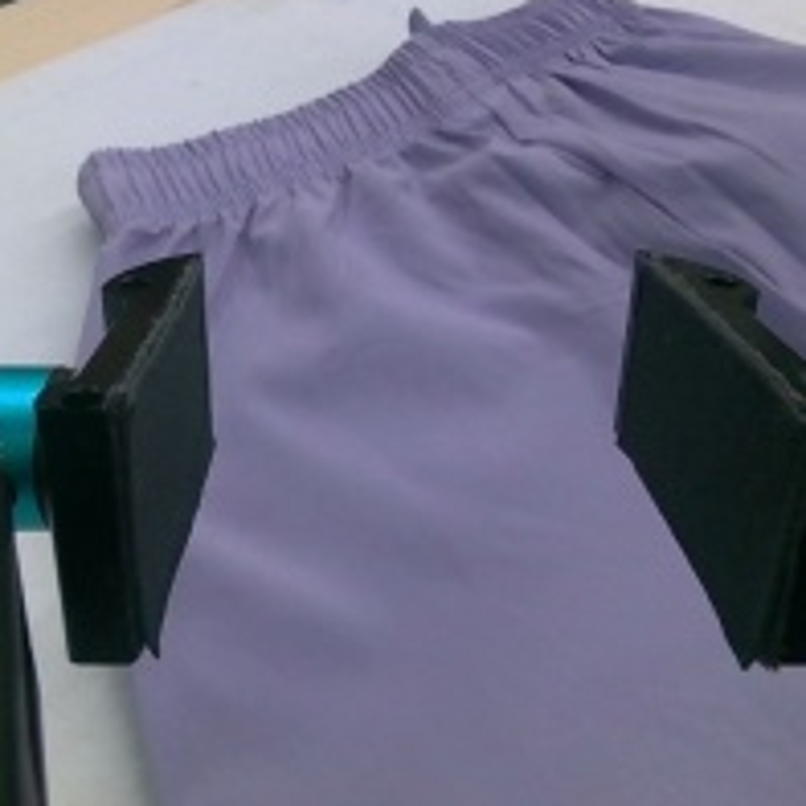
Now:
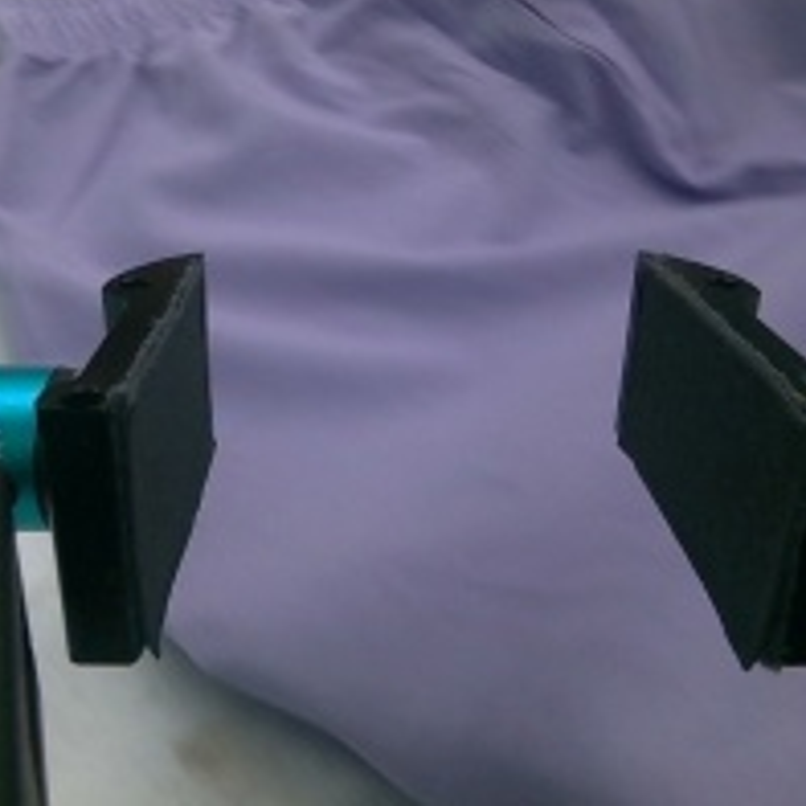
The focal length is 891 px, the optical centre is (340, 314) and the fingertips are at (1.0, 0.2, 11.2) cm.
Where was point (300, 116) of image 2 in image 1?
[404, 299]
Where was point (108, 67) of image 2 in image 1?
[211, 235]
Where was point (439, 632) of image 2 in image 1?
out of view
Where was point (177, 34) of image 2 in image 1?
[282, 200]
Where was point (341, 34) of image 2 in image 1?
[449, 203]
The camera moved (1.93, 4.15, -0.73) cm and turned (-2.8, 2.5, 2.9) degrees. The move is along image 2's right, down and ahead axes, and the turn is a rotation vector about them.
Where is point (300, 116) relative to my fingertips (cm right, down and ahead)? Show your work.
Match in image 1: (404, 299)
Lens distortion: small
With the camera's turn undone = (404, 299) rotated by (2.8, -2.5, -2.9) degrees = (363, 253)
Shift in y = 253 - 116 = 137 px
Pixels from centre = 253 - 314 = -61 px
Depth = (focal length * move down - pixels from centre * move ahead) / shift = (891 * 4.15 - (-61) * (-0.73)) / 137 = (3697.65 - 44.53) / 137 = 3653.12 / 137 = 26.7 cm
Right of the camera = (x - centre x) * depth / focal length = (300 - 340) * 26.7 / 891 = -1.2 cm
Down from the camera = (y - centre y) * depth / focal length = (116 - 314) * 26.7 / 891 = -5.9 cm
From the fingertips = (right, down, depth) - fingertips = (-1.2, -5.9, 26.7) - (1.0, 0.2, 11.2) = (-2.2, -6.1, 15.5) cm
Between the fingers? no
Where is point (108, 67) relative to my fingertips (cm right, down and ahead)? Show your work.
Match in image 1: (211, 235)
Lens distortion: small
With the camera's turn undone = (211, 235) rotated by (2.8, -2.5, -2.9) degrees = (165, 198)
Shift in y = 198 - 67 = 131 px
Pixels from centre = 198 - 314 = -116 px
Depth = (focal length * move down - pixels from centre * move ahead) / shift = (891 * 4.15 - (-116) * (-0.73)) / 131 = (3697.65 - 84.68) / 131 = 3612.97 / 131 = 27.6 cm
Right of the camera = (x - centre x) * depth / focal length = (108 - 340) * 27.6 / 891 = -7.2 cm
Down from the camera = (y - centre y) * depth / focal length = (67 - 314) * 27.6 / 891 = -7.7 cm
From the fingertips = (right, down, depth) - fingertips = (-7.2, -7.7, 27.6) - (1.0, 0.2, 11.2) = (-8.2, -7.9, 16.4) cm
Between the fingers? no
